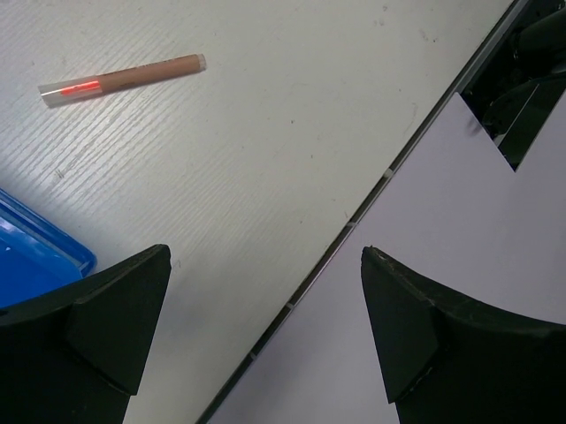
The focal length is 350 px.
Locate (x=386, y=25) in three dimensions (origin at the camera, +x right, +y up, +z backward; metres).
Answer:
(0.109, 0.188, -0.340)

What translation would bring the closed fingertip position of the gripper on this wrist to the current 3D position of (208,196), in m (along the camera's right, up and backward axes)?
(-0.050, 0.032, -0.133)

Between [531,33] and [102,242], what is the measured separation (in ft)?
1.541

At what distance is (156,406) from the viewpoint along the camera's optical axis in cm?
27.0

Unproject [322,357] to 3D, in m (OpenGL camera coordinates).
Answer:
(0.042, -0.130, -0.317)

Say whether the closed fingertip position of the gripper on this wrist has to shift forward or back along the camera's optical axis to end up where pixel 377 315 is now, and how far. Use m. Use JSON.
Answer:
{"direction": "back", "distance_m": 0.023}

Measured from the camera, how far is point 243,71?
29.1 cm

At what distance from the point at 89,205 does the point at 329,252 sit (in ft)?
0.663

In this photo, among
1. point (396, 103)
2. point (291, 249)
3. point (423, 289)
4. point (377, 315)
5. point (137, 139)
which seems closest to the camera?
point (423, 289)

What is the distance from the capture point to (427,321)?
0.084 meters

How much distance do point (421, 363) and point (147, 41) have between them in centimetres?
28.2

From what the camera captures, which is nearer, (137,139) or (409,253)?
(137,139)

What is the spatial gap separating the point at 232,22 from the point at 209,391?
0.307 m

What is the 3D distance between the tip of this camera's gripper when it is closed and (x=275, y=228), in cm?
15.3

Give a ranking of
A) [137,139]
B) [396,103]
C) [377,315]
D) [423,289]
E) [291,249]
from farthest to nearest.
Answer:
1. [396,103]
2. [291,249]
3. [137,139]
4. [377,315]
5. [423,289]

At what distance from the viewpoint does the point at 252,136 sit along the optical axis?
0.295 metres

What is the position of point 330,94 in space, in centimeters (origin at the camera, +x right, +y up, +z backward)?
(5.0, 11.1, -32.0)

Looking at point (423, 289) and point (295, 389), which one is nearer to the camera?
point (423, 289)

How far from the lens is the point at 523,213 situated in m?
0.411

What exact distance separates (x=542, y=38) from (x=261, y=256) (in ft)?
1.206

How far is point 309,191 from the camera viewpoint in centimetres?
31.4

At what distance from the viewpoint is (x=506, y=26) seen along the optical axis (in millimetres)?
393

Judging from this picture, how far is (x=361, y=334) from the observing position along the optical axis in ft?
1.087

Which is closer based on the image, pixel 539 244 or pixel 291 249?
pixel 291 249

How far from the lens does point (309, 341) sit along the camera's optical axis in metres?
0.313

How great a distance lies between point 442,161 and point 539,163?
0.518ft

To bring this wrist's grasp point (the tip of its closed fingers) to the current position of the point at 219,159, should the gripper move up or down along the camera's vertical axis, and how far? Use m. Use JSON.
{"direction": "up", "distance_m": 0.063}
